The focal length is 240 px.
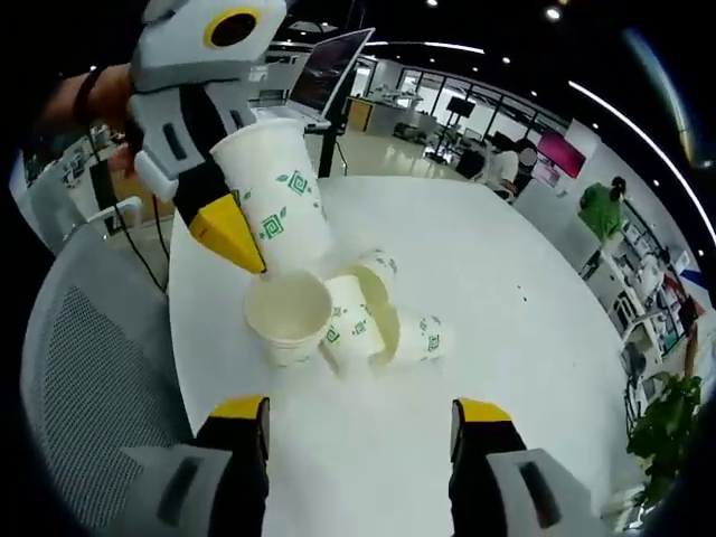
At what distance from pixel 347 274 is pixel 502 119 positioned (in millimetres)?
5273

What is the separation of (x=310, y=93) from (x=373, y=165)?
2493 mm

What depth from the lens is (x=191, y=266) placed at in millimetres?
281

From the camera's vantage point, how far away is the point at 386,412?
223 millimetres

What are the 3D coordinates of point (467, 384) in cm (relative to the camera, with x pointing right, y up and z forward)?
(14.0, -12.8, 26.4)

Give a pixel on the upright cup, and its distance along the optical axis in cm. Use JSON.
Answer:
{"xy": [290, 318], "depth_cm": 18.0}

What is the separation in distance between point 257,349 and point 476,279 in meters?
0.392

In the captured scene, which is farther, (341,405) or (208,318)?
(208,318)

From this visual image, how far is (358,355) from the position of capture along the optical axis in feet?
0.715

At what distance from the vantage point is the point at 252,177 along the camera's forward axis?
106 mm

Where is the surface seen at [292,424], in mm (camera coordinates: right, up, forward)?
(-65, -135, 193)

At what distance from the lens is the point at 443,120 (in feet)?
12.607

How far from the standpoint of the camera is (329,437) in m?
0.192

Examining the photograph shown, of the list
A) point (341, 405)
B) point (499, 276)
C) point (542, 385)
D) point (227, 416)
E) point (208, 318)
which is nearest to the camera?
point (227, 416)

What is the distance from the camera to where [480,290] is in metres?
0.395

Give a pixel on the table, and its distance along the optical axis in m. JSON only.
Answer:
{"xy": [526, 301], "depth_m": 0.417}

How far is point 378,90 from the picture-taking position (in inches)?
142.02

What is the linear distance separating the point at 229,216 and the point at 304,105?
0.514 m

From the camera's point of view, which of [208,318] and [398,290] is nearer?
[208,318]
